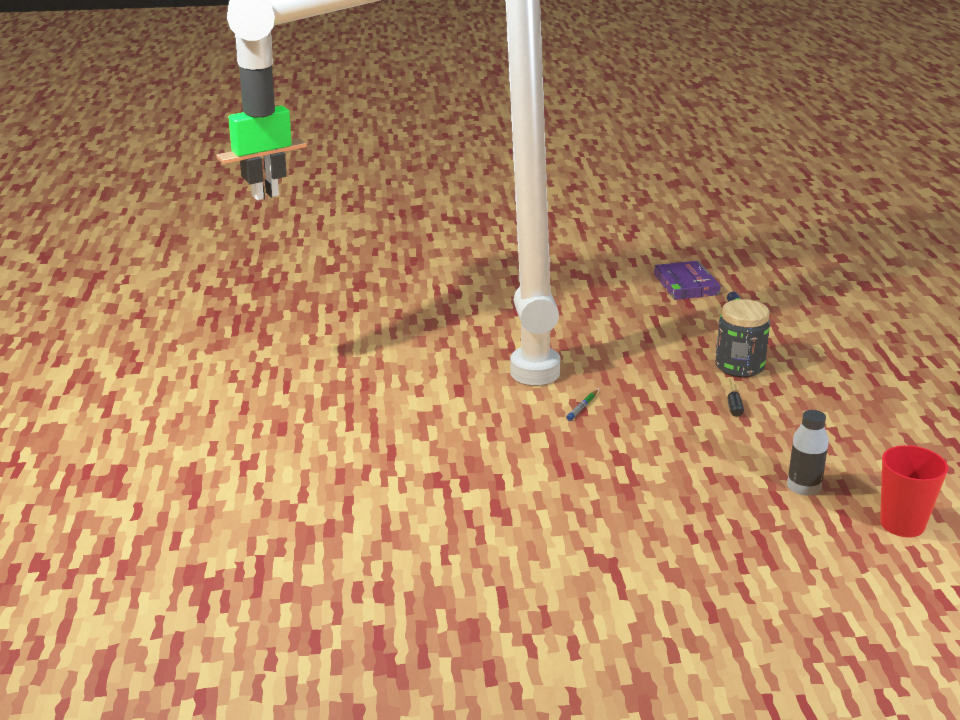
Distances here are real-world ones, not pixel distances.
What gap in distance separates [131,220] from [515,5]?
1.194 meters

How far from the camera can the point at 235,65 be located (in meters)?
3.530

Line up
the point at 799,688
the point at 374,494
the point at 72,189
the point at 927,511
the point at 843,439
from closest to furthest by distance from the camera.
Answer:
the point at 799,688, the point at 927,511, the point at 374,494, the point at 843,439, the point at 72,189

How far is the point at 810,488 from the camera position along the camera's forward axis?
1617 millimetres

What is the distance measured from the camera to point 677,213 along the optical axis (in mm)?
2498

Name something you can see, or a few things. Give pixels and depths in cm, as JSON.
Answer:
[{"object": "cup", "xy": [910, 494], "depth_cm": 149.9}, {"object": "pencil", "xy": [581, 406], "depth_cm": 181.4}]

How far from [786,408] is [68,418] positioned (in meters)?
1.092

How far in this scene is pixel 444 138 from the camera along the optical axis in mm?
2933

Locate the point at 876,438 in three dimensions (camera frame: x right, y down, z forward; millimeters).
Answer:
(578, 115, 1743)

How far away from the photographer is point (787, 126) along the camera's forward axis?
9.789ft

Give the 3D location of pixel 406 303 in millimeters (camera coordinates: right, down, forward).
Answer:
(-132, -101, 2145)

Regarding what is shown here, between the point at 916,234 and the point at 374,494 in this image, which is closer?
the point at 374,494

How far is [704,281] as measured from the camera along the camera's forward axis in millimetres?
2162

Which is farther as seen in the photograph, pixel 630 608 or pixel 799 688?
pixel 630 608

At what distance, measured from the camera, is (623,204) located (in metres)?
2.545

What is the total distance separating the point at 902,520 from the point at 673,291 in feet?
2.376

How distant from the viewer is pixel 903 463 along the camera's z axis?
1558 millimetres

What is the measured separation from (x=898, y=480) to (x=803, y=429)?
0.474 ft
